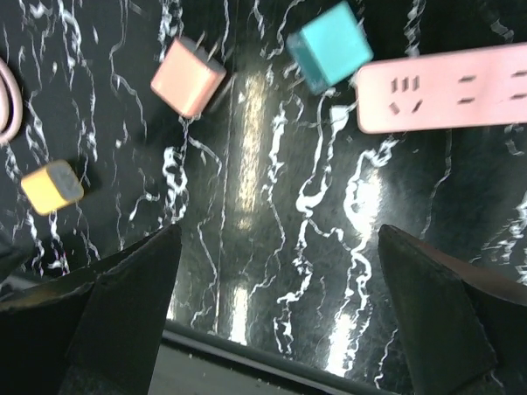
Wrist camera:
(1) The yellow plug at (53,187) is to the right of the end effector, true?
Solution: No.
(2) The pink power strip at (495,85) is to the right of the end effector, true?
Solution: Yes.
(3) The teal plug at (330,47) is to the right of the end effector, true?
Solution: Yes.
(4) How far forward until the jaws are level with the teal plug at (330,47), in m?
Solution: Approx. 0.129 m.
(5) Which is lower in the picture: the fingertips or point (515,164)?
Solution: The fingertips.
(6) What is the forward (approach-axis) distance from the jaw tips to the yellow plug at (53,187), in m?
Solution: Approx. 0.135 m.
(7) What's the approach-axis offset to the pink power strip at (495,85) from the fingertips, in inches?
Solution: Approx. 3.7 in.
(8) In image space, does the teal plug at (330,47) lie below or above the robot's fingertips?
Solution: Above.
